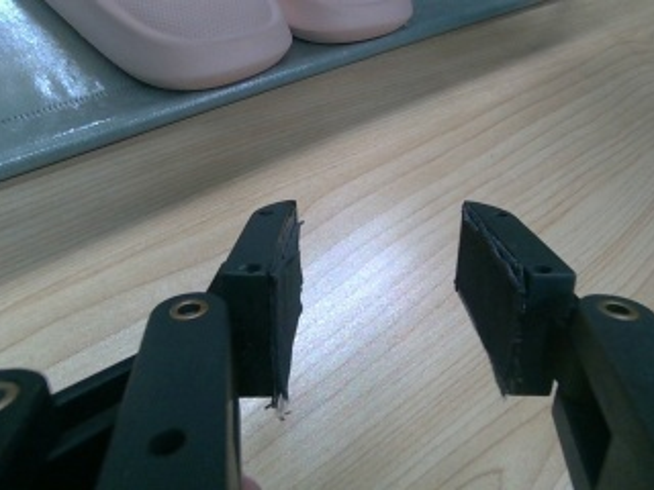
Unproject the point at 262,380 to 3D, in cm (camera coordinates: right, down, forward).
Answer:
(-1.2, 2.6, 8.5)

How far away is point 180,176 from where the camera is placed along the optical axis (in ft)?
0.640

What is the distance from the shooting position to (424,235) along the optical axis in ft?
0.654

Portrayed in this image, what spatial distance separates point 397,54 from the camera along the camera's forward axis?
0.897 feet

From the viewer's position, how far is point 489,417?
15.9 cm

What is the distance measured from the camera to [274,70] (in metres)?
0.232

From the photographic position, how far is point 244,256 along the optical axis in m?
0.087

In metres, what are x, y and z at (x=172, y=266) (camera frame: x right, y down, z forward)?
(-0.058, 0.008, 0.172)

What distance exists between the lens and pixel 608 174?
0.245 metres

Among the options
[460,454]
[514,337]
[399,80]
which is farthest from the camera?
[399,80]

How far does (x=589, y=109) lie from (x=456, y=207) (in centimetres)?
14.5

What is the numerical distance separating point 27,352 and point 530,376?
150 millimetres

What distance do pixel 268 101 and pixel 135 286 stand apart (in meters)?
0.118

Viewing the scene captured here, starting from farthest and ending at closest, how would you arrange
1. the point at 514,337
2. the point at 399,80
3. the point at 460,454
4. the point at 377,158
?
the point at 399,80 > the point at 377,158 > the point at 460,454 > the point at 514,337

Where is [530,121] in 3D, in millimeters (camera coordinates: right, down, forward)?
(123, -75, 260)

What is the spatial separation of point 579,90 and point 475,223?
0.830 ft

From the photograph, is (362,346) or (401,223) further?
(401,223)

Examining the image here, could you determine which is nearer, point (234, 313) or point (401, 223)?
point (234, 313)

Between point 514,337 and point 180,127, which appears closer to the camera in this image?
point 514,337

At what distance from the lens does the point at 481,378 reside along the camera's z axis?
0.545 feet

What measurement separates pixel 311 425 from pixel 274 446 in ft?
0.044

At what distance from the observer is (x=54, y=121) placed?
19.5cm
